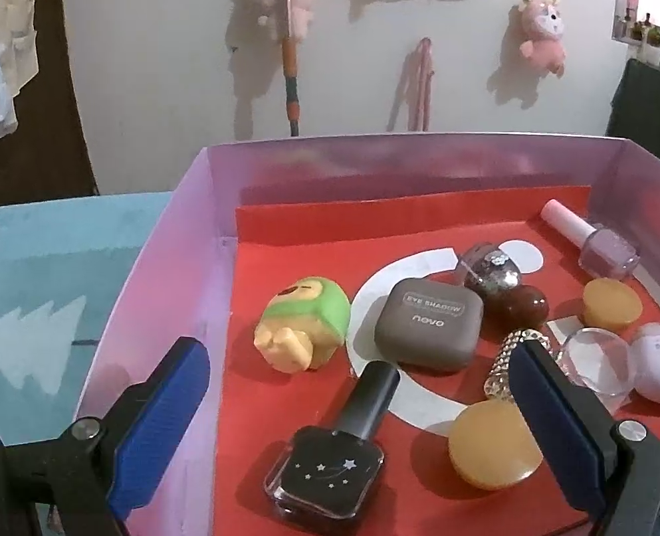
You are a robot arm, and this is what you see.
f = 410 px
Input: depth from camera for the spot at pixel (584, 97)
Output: Measured from the camera, the spot at pixel (584, 97) is 43.7 in away.
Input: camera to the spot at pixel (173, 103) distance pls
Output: Seen from the camera, the spot at pixel (173, 103) lies at a depth of 42.2 in.
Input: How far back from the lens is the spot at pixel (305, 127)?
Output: The distance from the camera to the spot at pixel (305, 127) is 45.2 in.
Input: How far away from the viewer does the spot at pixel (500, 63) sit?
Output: The depth of the spot at pixel (500, 63) is 41.1 in.
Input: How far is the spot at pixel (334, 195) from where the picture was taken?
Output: The spot at pixel (334, 195) appears at a camera distance of 10.1 in.
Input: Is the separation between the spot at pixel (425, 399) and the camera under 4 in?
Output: nope
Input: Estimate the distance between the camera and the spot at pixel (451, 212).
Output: Measured from the camera, the spot at pixel (451, 212) is 10.2 in away.
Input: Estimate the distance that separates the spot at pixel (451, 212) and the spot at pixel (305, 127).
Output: As the crow flies, the spot at pixel (451, 212) to the spot at pixel (305, 127) is 38.4 in.
